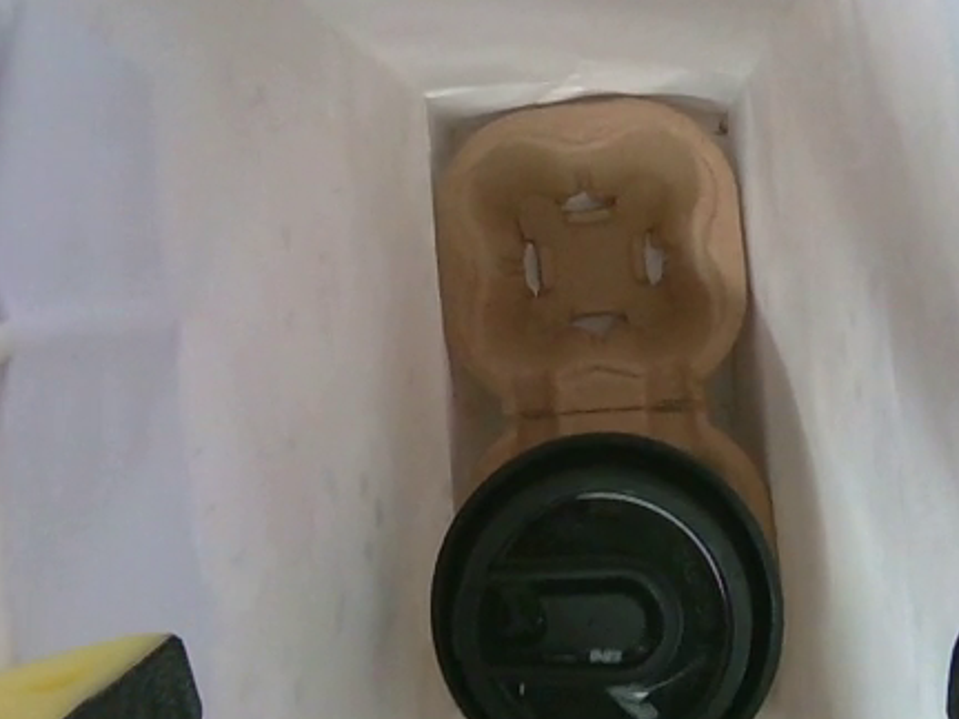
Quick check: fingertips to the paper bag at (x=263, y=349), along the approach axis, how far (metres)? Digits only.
0.082
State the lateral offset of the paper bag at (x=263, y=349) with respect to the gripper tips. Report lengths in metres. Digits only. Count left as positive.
+0.059
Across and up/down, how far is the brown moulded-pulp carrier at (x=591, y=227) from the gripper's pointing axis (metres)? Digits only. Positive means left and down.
-0.012, +0.035
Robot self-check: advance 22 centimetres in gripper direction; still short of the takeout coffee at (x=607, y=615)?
Nope
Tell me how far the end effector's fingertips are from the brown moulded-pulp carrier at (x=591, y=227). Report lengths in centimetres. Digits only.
25.9
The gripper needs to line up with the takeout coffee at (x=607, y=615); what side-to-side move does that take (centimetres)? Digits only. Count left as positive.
-1.0
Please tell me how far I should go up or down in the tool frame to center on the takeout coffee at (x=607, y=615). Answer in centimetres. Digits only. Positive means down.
+7.6
